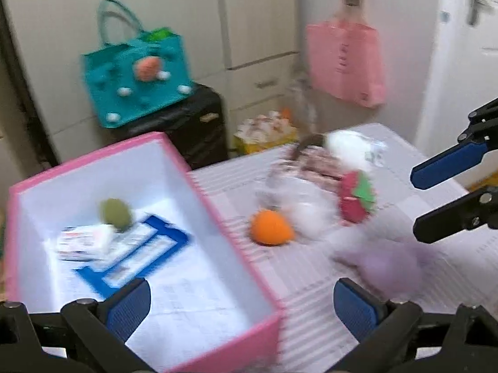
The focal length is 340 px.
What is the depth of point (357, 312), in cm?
11.3
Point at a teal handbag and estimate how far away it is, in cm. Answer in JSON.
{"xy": [131, 79], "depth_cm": 84.0}
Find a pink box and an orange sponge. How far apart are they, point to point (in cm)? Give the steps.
Pink box: at (144, 171), depth ≈ 42.2 cm
Orange sponge: at (270, 228), depth ≈ 38.7 cm
Offset across the image ≈ 17.5 cm
Depth offset = 42.2 - 38.7 = 3.5 cm
Distance = √(offset across the image² + depth offset²) = √(17.5² + 3.5²) = 17.8 cm
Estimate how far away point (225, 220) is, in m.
0.441
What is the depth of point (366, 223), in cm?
42.0
